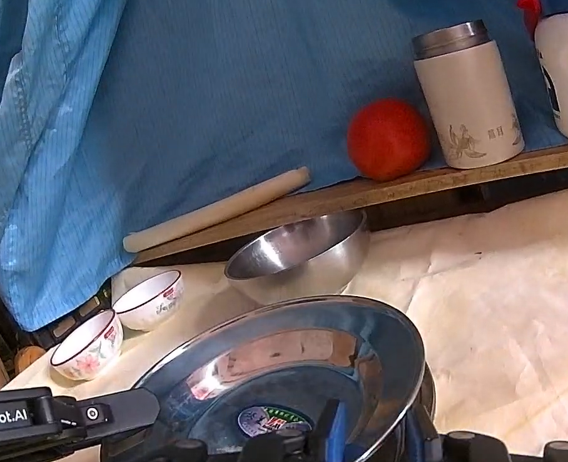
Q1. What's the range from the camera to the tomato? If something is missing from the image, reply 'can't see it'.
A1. Approx. 36.7 centimeters

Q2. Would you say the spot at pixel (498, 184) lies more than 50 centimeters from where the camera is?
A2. No

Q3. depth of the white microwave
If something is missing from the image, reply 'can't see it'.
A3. can't see it

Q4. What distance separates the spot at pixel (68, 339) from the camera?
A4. Approx. 45.7 centimeters

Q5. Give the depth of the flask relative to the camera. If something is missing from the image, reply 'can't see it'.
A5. Approx. 31.3 centimeters

